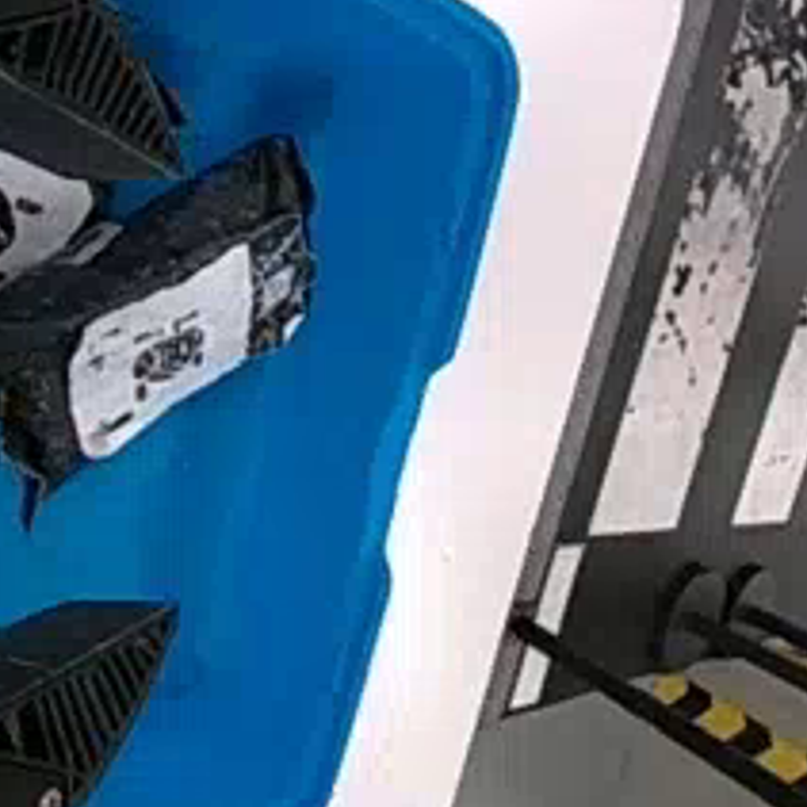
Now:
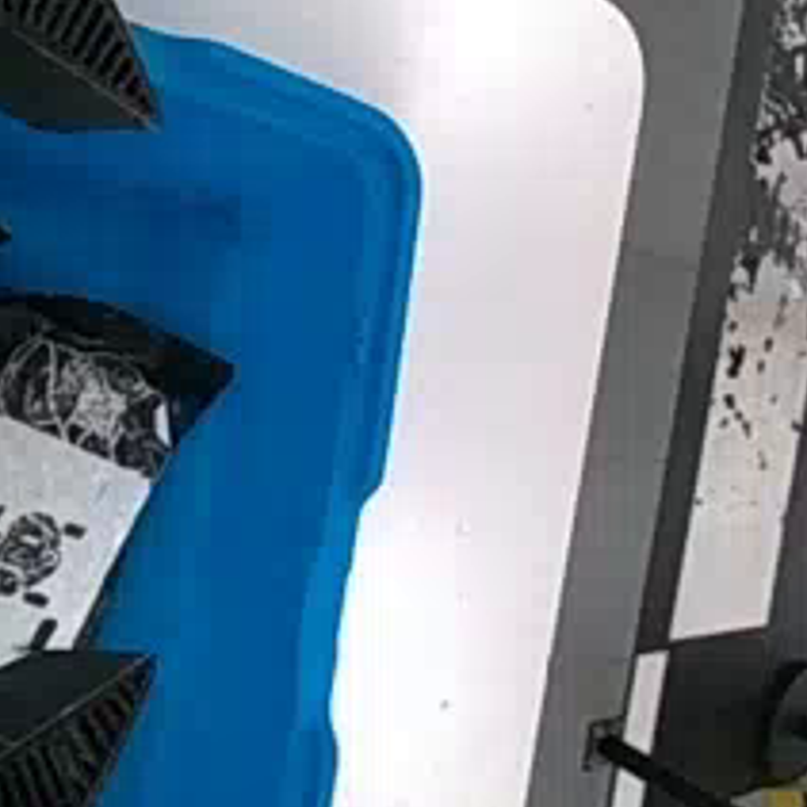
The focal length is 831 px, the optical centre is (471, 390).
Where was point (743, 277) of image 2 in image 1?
[699, 198]
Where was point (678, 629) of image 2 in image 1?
[597, 525]
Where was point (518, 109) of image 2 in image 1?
[574, 22]
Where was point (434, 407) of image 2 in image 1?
hidden
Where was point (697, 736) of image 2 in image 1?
[602, 623]
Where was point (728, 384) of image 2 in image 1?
[672, 301]
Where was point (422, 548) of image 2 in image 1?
[445, 422]
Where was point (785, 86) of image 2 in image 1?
[766, 10]
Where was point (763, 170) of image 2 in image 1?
[732, 93]
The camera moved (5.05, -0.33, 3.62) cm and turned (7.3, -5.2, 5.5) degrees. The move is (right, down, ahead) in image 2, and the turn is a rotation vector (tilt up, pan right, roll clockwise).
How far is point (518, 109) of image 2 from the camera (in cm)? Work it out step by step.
Same point in image 1: (574, 22)
Lens distortion: small
With the camera's turn undone = (574, 22) rotated by (-7.3, 5.2, -5.5) degrees = (615, 127)
Disparity in x = 615 - 518 = 97 px
Pixels from centre = 615 - 471 = 144 px
Depth = (focal length * move right - pixels from centre * move ahead) / disparity = (831 * 5.05 - 144 * 3.62) / 97 = (4196.55 - 521.28) / 97 = 3675.27 / 97 = 37.9 cm
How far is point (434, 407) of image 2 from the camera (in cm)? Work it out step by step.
Same point in image 1: hidden, so can't triangulate
Depth by eye: about 37.1 cm
